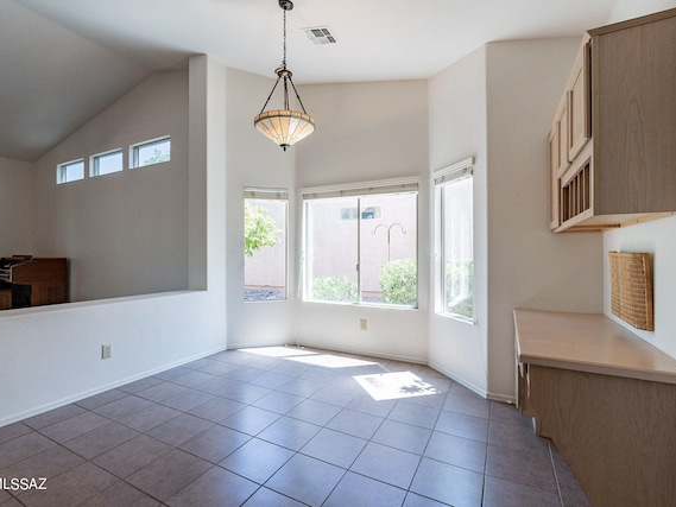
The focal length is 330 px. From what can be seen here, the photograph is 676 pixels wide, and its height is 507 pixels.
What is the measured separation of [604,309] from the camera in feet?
9.07

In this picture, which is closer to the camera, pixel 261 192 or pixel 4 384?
pixel 4 384

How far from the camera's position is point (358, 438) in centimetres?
236

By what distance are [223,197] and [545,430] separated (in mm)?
3832

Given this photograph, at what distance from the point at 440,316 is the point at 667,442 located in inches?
90.0

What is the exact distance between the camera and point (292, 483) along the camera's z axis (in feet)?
6.16

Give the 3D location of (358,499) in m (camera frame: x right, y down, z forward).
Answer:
(0.10, 1.31, 1.78)

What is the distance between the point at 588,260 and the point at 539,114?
130 centimetres

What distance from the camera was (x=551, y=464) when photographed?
2.12 metres

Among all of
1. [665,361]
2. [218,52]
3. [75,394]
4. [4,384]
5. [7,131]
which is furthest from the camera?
[7,131]

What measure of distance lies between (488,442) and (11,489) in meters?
2.90

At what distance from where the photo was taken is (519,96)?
3011 millimetres

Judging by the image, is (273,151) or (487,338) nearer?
(487,338)

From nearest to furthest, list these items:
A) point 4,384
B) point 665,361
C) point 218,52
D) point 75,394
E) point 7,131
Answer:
point 665,361 → point 4,384 → point 75,394 → point 218,52 → point 7,131

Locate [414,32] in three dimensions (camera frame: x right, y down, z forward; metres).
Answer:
(0.70, -2.04, 3.13)

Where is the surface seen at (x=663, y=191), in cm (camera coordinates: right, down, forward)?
(135, -26, 145)

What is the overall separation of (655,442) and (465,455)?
1047 millimetres

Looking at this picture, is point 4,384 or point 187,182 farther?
point 187,182

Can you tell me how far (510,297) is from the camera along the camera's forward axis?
302cm

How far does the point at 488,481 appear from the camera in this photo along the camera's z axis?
196 centimetres

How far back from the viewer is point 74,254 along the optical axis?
532cm

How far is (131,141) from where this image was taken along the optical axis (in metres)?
4.81

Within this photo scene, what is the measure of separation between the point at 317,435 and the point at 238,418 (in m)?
0.67
